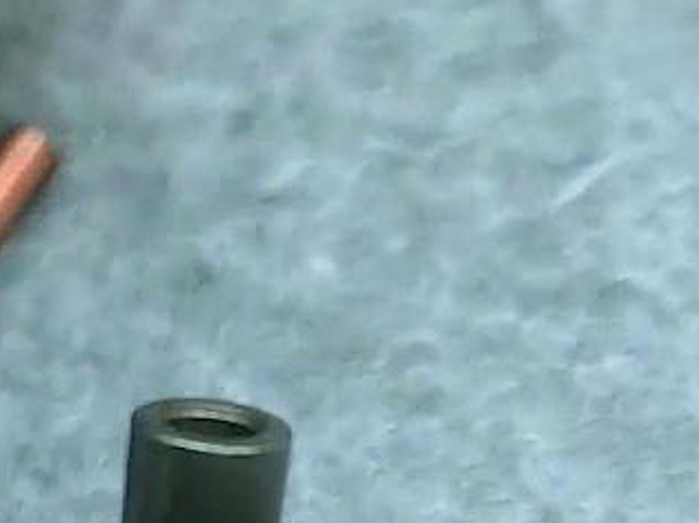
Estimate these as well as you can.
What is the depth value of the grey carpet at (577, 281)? About 15.7 centimetres
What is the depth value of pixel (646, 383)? About 15.5 centimetres
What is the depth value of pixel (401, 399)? About 15.4 centimetres
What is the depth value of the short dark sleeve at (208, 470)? About 9.8 centimetres
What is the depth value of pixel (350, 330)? About 15.6 centimetres
